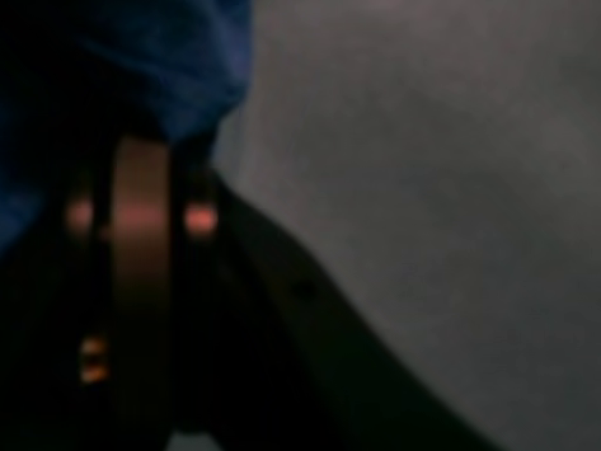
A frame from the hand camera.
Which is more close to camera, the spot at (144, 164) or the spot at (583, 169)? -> The spot at (144, 164)
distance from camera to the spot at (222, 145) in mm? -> 126 millimeters
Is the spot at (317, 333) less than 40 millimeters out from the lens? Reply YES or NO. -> NO
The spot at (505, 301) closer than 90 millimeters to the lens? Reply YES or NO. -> NO
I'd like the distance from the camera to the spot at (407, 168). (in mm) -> 134 millimeters
